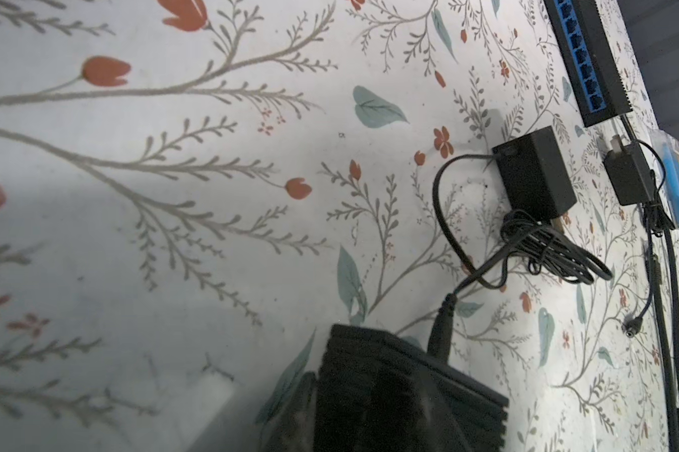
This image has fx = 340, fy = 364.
If the power adapter at x=529, y=159 were knocked straight sideways toward the closer of the photo's left and right edges, which edge would it head for, right or left? Answer: right
Assuming they are the same real size, which would fill more of this camera's frame, the power adapter at x=529, y=159 or the smaller adapter at x=626, y=167? Answer: the power adapter
Which wording, farther from or closer to, turns 'the power adapter at x=529, y=159 is ___ the lens than the smaller adapter at x=626, y=167' into a correct statement? Answer: closer to
